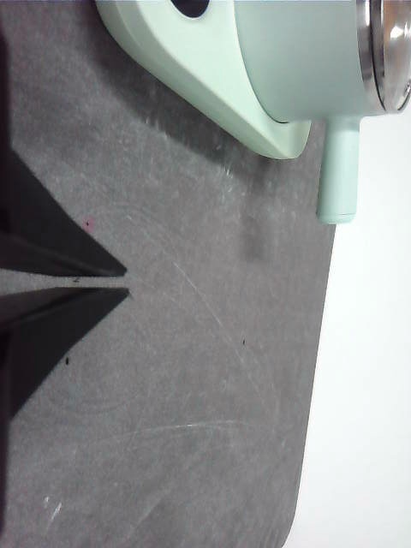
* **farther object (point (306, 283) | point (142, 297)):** point (306, 283)
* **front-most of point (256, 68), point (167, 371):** point (256, 68)
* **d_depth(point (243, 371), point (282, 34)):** 0.212 m
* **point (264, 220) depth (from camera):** 0.460 m
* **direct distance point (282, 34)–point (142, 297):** 0.206 m
